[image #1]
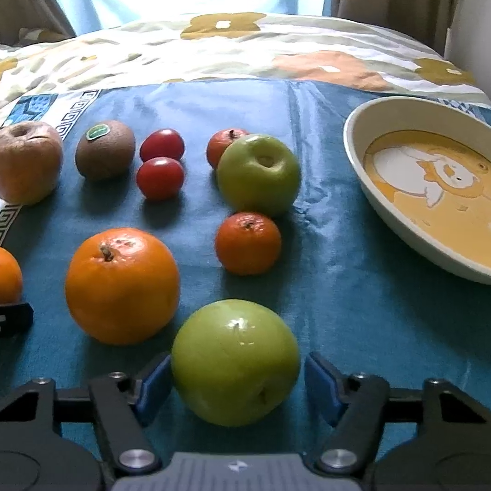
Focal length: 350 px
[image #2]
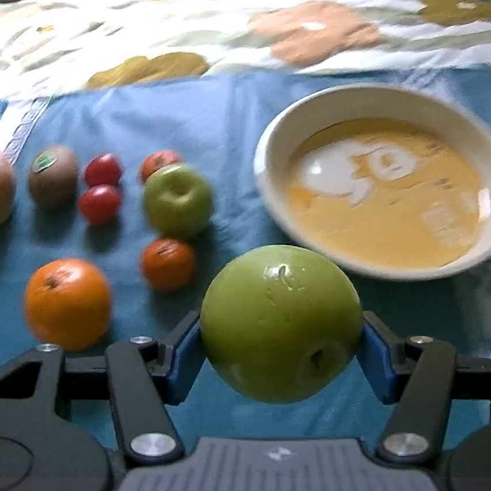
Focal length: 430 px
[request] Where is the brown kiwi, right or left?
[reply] Left.
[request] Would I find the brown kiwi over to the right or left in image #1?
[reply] Left.
